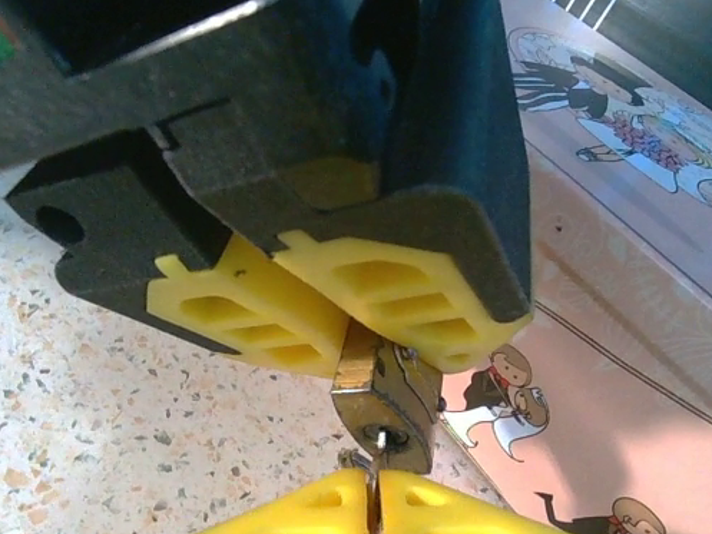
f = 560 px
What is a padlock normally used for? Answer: It is used to fasten something shut so that it can't be opened without unlocking it.
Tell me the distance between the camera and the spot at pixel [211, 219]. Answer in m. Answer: 0.069 m
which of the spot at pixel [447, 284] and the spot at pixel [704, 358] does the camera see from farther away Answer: the spot at pixel [704, 358]
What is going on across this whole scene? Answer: A black gripper with yellow jaws holds a small brass-coloured padlock, while yellow fingertips at the bottom edge hold a thin key at its keyhole. Behind them are a speckled surface and pink items printed with cartoon couples.
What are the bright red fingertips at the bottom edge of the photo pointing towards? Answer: The fingertips are yellow, not red.
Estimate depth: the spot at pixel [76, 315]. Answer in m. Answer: 0.160 m
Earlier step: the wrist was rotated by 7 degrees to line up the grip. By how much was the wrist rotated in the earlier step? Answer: The wrist was rotated by 7 degrees.
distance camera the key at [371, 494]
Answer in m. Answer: 0.079 m
